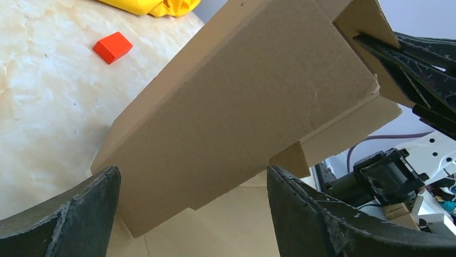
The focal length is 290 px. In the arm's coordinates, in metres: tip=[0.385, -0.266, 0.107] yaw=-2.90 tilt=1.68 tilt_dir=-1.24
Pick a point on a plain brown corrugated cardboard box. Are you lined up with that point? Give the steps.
Plain brown corrugated cardboard box: at (267, 78)
Where the gripper would land, going straight down: (107, 243)
Offset right in the image: about 0.006 m
Offset up in the image: about 0.027 m
Image right, in the arm's axes = (cos(yaw), sin(yaw)) = (cos(-2.90), sin(-2.90)) = (-0.971, -0.239)
Image up, in the arm's axes = (-sin(yaw), cos(yaw)) = (0.239, -0.971)
Move = offset right * image right + offset up * image up = 0.006 * (-0.971, -0.239) + 0.027 * (0.239, -0.971) = (0.001, -0.028) m
Target = tip + move = (0.385, -0.266) + (0.001, -0.028) = (0.386, -0.294) m
Distance to move = sqrt(0.001^2 + (-0.028)^2) = 0.028 m
Lined up (within 0.02 m)? 0.028 >= 0.02, so no
